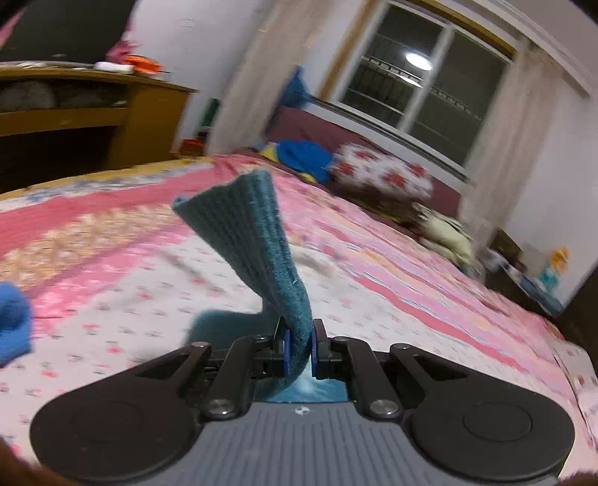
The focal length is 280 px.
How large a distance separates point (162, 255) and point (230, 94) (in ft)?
6.170

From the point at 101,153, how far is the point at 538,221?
9.483 feet

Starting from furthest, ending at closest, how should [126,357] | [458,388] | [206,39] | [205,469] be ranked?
[206,39] > [126,357] > [458,388] > [205,469]

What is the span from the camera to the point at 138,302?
0.258 metres

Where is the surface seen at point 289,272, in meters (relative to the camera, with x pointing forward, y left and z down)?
(0.108, 0.005, 0.006)

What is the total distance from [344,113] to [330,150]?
41.6cm

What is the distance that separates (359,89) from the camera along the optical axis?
6.492 ft

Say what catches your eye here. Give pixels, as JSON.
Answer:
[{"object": "bed", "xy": [429, 269]}]

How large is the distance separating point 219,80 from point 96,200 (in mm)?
1953

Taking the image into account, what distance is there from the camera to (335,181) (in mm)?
1546

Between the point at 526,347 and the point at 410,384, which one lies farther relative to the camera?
the point at 526,347

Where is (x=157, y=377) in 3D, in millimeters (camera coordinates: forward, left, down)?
(72, 44, 37)

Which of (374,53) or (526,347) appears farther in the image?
(374,53)

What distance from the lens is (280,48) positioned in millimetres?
1630

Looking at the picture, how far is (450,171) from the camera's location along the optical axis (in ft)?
6.091

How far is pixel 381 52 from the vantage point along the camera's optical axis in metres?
1.803

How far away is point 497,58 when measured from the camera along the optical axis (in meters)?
1.496

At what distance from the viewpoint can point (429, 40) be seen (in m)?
1.630
